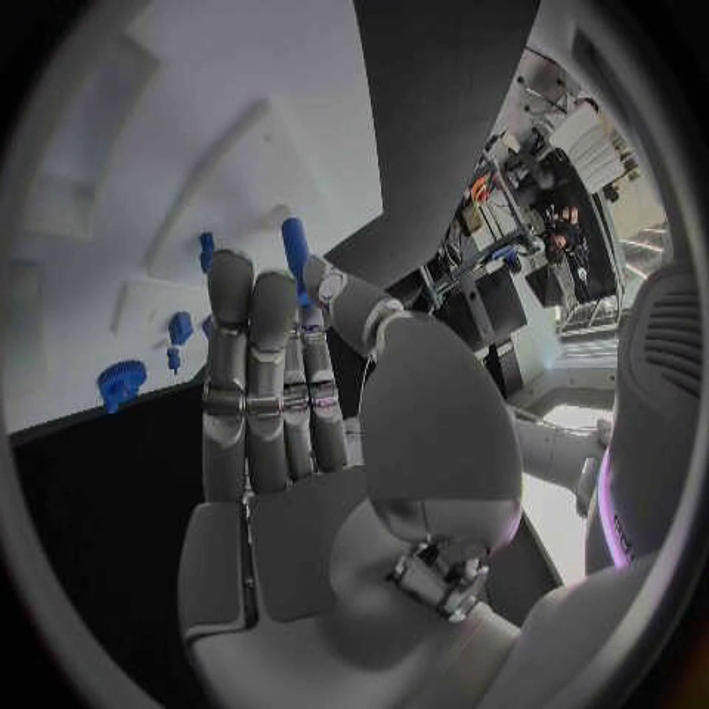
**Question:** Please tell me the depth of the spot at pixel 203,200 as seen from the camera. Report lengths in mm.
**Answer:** 76 mm.

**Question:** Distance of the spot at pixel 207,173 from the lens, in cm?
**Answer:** Approximately 6.7 cm.

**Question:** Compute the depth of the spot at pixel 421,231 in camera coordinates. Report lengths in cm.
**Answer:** It's about 31.7 cm away.

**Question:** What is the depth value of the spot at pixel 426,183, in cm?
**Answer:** Close to 19.0 cm.

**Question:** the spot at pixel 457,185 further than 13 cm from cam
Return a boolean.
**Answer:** True

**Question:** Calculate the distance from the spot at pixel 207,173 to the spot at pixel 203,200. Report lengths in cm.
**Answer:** Roughly 1.3 cm.

